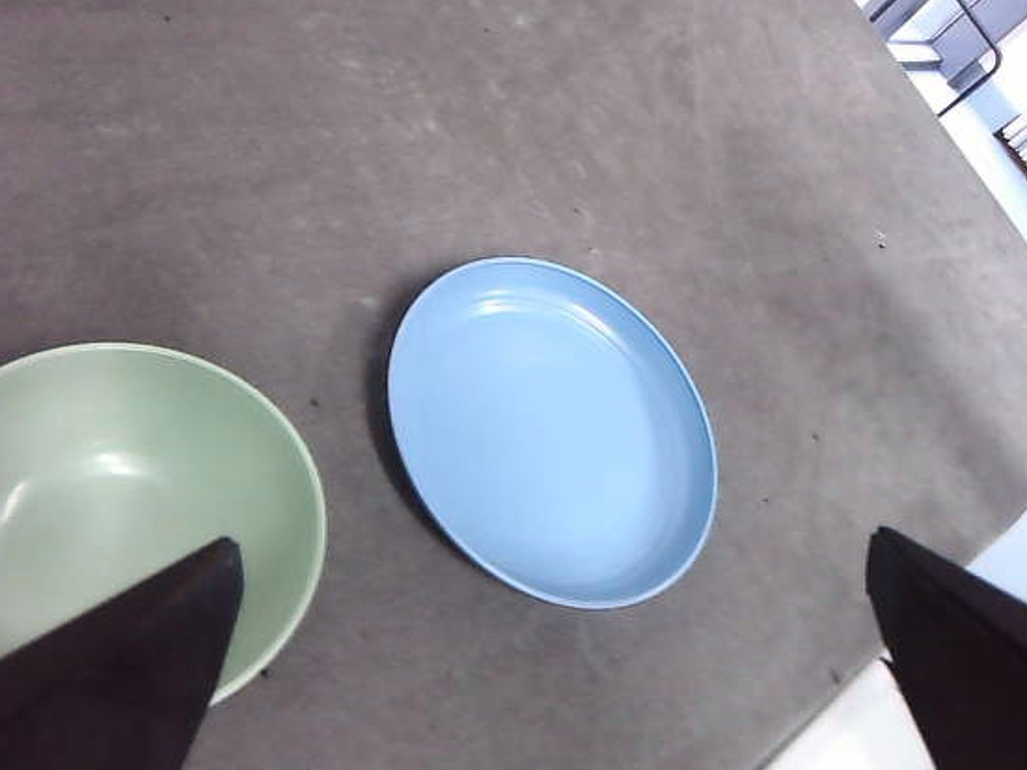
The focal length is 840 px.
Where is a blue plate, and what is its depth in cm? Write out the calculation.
Pixel: (548, 431)
Endpoints: (416, 297), (689, 570)
Span in pixels = √((689 - 416)² + (570 - 297)²) = 386 px
Real span ≈ 20.0 cm
Depth = focal length · real span / span in pixels = 840 · 20.0 / 386 = 43.5 cm
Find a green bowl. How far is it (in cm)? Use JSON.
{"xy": [107, 483], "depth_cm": 34.0}
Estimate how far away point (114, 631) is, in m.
0.094
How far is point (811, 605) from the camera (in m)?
0.513
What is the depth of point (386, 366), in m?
0.437
